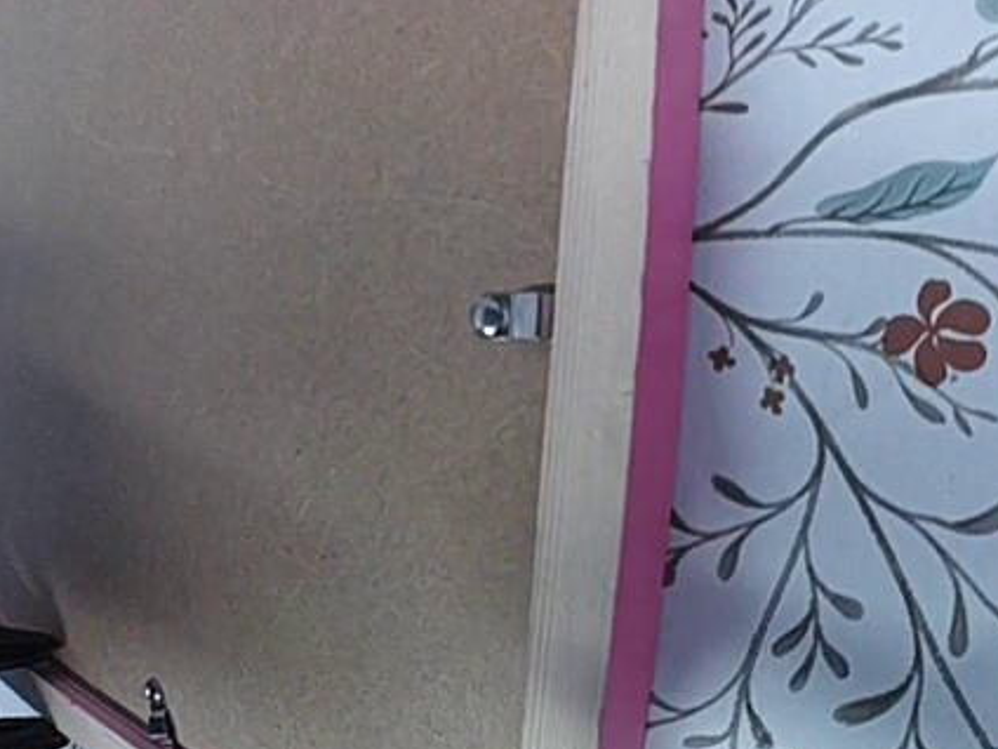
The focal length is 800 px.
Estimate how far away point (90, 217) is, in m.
0.21
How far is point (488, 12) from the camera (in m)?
0.14
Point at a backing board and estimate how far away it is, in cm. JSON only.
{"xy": [236, 213], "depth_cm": 17.1}
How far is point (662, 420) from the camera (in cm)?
12.6
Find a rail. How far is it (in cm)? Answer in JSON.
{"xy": [620, 213], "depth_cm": 11.9}
